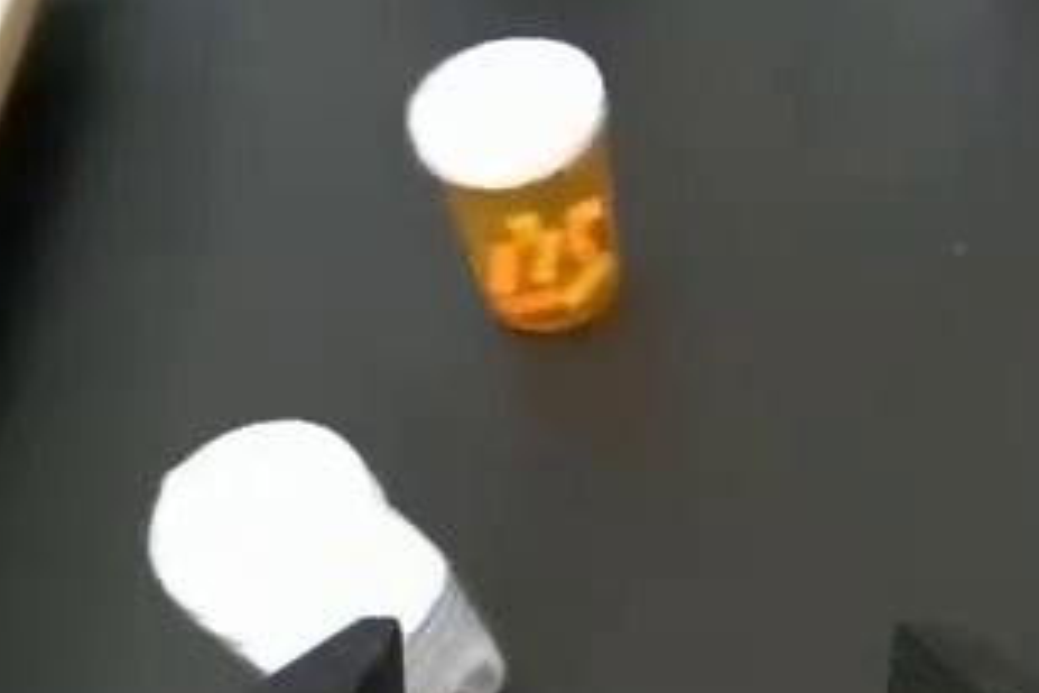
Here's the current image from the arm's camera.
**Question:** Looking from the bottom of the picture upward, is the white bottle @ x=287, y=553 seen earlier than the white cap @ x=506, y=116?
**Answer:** Yes

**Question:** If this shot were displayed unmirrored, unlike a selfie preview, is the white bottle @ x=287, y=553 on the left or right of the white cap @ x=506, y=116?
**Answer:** Left

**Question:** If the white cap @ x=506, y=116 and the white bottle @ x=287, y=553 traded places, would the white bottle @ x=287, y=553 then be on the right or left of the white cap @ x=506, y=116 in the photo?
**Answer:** Right

